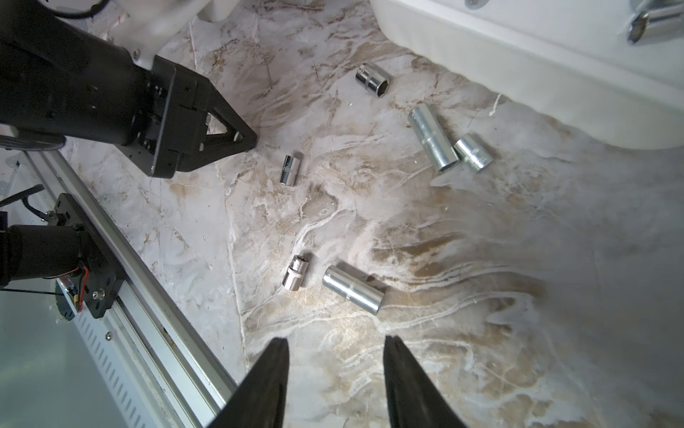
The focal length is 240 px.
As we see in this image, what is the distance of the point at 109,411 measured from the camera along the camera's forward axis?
295 mm

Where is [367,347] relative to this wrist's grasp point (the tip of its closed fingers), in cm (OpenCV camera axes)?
(2.3, 4.8, 9.4)

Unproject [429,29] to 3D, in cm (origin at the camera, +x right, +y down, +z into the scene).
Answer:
(5.7, -10.6, 14.9)

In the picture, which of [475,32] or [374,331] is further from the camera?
[374,331]

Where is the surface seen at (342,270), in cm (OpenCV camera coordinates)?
(0.4, 4.4, 19.4)

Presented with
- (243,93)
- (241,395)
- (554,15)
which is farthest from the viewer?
(243,93)

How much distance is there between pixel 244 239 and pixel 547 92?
0.253 m

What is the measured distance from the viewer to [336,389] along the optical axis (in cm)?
19.5

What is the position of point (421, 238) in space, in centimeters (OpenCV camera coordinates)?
(6.4, 1.8, 18.1)

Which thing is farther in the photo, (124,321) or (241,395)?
(124,321)

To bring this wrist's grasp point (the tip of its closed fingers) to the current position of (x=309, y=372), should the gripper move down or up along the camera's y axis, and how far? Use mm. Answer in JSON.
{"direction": "down", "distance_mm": 77}

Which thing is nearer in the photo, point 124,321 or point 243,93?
point 243,93

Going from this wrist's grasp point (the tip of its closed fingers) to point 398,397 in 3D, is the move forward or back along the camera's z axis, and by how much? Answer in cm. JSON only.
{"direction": "back", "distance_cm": 1.7}

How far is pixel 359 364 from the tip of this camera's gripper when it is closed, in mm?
114

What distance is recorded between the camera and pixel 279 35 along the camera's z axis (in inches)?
9.87

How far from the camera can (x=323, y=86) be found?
225 millimetres

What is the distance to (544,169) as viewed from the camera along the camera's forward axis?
6.17 inches

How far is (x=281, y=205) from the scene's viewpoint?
0.231 meters

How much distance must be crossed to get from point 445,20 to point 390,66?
8.1cm

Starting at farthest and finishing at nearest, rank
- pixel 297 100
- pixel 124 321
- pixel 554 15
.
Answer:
pixel 124 321
pixel 297 100
pixel 554 15

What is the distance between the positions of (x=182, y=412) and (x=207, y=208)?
0.665 ft

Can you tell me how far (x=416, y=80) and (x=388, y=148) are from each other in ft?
0.181

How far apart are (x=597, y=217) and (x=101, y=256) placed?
1.647ft

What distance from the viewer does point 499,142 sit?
0.168 metres

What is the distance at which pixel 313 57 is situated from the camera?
23.2 cm

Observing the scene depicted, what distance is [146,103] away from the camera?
0.149 metres

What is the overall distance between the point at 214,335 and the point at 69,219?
1.025ft
